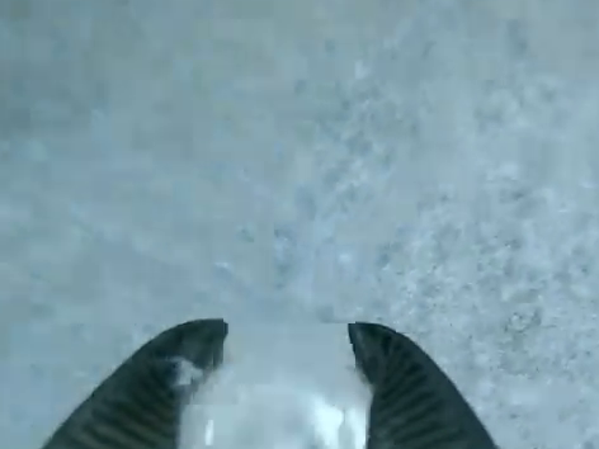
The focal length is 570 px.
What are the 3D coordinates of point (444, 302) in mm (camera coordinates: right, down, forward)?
(54, 29, 211)

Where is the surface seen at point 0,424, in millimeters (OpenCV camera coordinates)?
(-115, 77, 223)

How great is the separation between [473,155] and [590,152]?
0.132 feet

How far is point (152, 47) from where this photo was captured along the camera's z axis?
7.40 inches

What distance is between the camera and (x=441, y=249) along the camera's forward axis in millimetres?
206

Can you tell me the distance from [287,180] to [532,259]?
0.306ft

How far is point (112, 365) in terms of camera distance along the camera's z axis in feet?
0.71

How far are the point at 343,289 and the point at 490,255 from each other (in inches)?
2.16

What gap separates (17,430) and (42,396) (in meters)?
0.02

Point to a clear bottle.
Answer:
(270, 431)

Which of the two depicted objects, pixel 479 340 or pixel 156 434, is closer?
pixel 156 434

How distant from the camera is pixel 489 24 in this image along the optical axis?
0.19 meters

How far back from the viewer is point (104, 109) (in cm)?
19.3

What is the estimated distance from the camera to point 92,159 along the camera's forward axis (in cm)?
19.7

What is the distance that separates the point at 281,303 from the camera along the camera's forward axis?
8.32 inches

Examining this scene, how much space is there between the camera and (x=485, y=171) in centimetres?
19.9

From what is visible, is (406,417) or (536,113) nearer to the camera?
(406,417)

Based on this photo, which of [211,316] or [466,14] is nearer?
[466,14]
